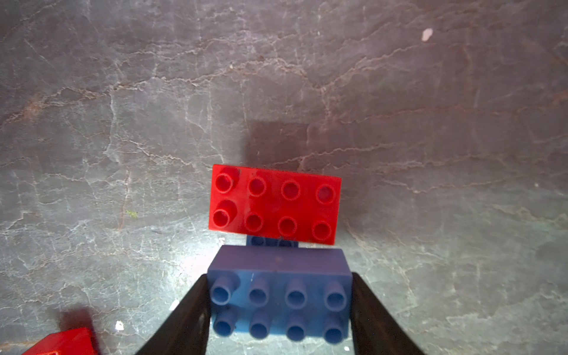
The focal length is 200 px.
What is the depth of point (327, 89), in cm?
12.8
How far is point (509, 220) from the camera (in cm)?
12.7
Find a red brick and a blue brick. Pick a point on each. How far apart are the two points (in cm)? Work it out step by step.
Red brick: pixel (274, 203), depth ≈ 9.6 cm
Blue brick: pixel (276, 307), depth ≈ 8.7 cm
Offset in the image plane ≈ 4.1 cm
Depth offset = 9.6 - 8.7 = 0.9 cm
Total distance = √(offset in the image plane² + depth offset²) = √(4.1² + 0.9²) = 4.2 cm
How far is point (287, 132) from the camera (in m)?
0.132
